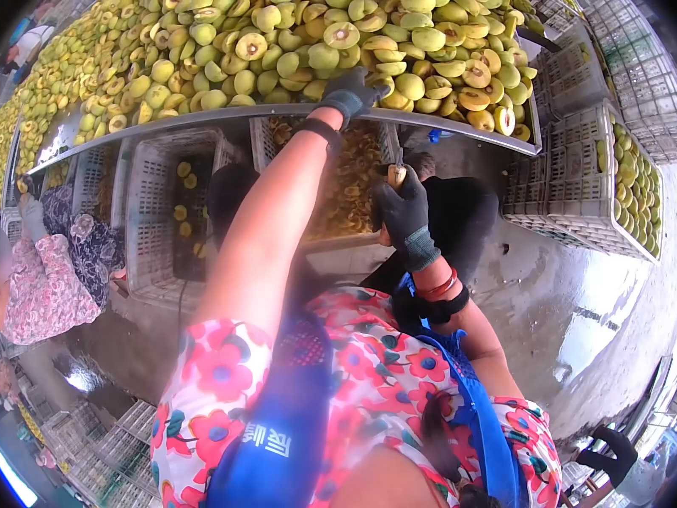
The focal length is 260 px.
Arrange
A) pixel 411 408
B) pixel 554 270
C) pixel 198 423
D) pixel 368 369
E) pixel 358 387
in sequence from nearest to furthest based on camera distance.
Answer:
pixel 198 423 < pixel 411 408 < pixel 358 387 < pixel 368 369 < pixel 554 270

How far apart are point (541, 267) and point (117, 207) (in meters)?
1.704

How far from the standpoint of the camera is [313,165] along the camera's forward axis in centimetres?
31.2

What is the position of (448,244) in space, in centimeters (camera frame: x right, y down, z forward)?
(21.0, -1.9, 46.5)

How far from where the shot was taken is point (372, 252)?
36.29 inches

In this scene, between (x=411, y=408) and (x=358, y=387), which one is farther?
(x=358, y=387)

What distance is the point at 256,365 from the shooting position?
194 mm

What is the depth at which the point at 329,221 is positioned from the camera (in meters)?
0.770

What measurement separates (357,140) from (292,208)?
541mm

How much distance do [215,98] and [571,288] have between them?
1476 mm

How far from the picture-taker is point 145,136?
60.8cm

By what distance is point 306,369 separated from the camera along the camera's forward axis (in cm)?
23.0

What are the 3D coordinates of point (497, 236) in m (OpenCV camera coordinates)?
(0.605, -0.068, 0.860)

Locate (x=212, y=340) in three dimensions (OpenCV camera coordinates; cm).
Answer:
(-10.2, 6.9, 18.4)

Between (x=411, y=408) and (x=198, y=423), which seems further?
(x=411, y=408)

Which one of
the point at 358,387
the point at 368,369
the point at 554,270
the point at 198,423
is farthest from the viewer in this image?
the point at 554,270

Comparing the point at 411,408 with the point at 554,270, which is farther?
the point at 554,270

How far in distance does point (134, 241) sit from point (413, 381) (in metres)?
0.922

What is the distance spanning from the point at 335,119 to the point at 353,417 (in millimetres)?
342

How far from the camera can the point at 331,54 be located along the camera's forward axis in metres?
0.362

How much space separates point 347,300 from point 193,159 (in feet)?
2.793

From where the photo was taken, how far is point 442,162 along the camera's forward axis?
833 millimetres

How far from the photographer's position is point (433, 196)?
50.9 cm
